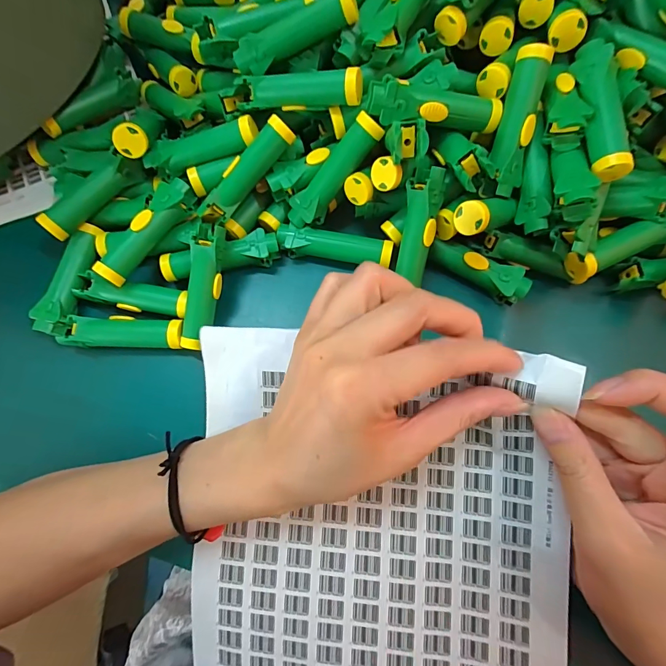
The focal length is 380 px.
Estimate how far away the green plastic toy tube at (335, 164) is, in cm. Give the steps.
Edge pixels: (375, 121), (293, 224)
Real span ≈ 8.7 cm
Span in pixels = sqrt((375 - 293)^2 + (224 - 121)^2) = 132 px
Depth = focal length * real span / span in pixels = 380 * 8.7 / 132 = 25.0 cm
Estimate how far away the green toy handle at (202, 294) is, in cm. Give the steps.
Edge pixels: (209, 224), (196, 350)
Real span ≈ 8.3 cm
Span in pixels = sqrt((209 - 196)^2 + (350 - 224)^2) = 127 px
Depth = focal length * real span / span in pixels = 380 * 8.3 / 127 = 24.8 cm
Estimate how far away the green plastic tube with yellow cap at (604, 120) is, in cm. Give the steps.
Edge pixels: (588, 41), (613, 180)
Real span ≈ 8.2 cm
Span in pixels = sqrt((613 - 588)^2 + (180 - 41)^2) = 141 px
Depth = focal length * real span / span in pixels = 380 * 8.2 / 141 = 22.1 cm
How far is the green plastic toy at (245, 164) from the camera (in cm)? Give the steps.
Edge pixels: (286, 123), (206, 221)
Real span ≈ 8.3 cm
Span in pixels = sqrt((286 - 206)^2 + (221 - 123)^2) = 127 px
Depth = focal length * real span / span in pixels = 380 * 8.3 / 127 = 24.8 cm
